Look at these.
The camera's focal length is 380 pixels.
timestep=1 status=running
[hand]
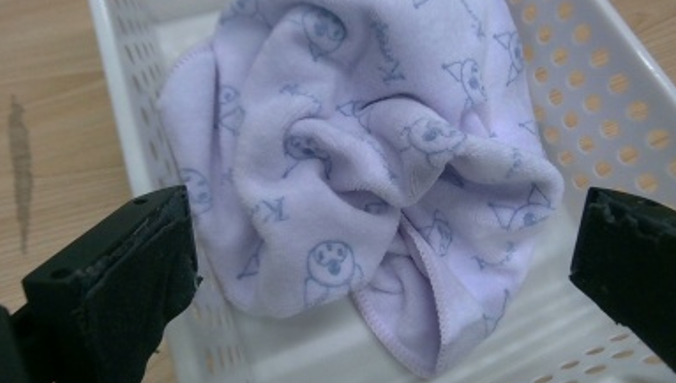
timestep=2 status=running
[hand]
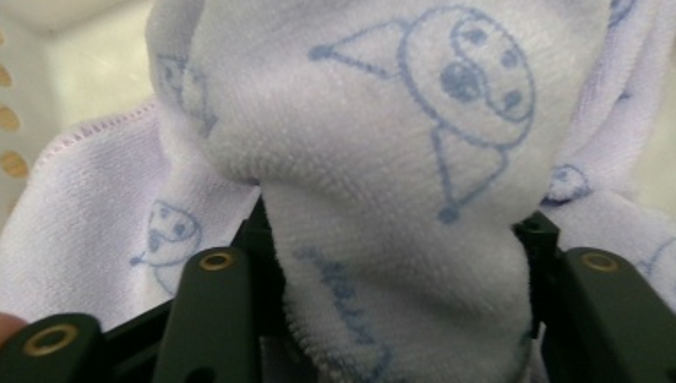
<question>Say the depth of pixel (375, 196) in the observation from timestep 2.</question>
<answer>~6.1 centimeters</answer>
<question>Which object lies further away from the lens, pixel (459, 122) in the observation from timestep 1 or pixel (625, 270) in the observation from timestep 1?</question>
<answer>pixel (459, 122) in the observation from timestep 1</answer>
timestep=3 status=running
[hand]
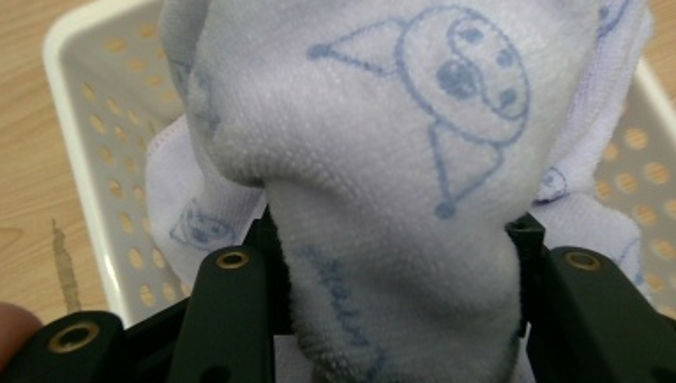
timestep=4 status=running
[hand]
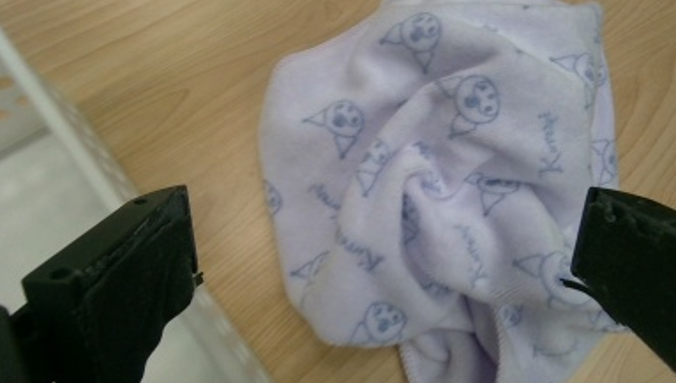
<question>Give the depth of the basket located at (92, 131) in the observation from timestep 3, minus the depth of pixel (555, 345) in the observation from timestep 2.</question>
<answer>8.4 centimeters</answer>
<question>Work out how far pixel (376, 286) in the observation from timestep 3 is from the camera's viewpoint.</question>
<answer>~6.7 centimeters</answer>
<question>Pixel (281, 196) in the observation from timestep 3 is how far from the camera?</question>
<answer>~6.9 centimeters</answer>
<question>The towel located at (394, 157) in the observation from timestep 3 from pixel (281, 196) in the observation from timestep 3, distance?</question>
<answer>~2.2 centimeters</answer>
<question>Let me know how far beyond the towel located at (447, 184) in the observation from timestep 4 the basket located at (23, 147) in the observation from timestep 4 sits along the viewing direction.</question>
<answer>~3.2 centimeters</answer>
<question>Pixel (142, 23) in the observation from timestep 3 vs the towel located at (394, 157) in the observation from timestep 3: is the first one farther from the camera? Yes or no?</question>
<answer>yes</answer>
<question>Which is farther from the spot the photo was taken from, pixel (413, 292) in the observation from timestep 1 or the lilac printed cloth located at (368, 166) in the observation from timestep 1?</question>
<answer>pixel (413, 292) in the observation from timestep 1</answer>
